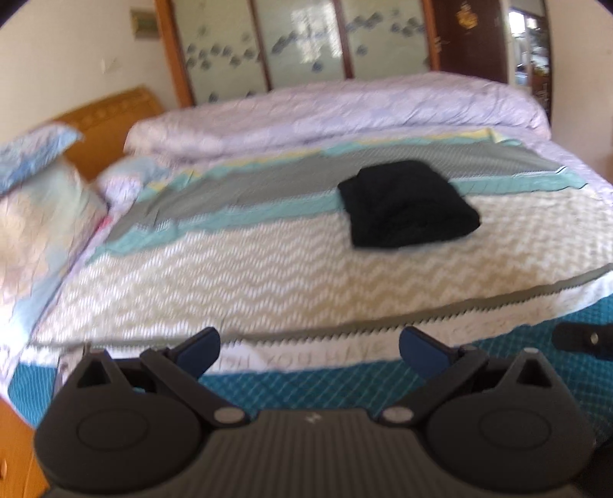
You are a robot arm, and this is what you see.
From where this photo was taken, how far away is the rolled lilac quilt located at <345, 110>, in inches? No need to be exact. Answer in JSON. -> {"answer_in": 38}
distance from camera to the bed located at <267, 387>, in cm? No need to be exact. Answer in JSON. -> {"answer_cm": 27}
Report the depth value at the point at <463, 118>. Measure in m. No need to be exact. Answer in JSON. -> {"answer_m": 0.88}
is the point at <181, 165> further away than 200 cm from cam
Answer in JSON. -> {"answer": false}
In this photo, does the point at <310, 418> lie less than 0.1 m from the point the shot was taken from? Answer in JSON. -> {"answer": true}
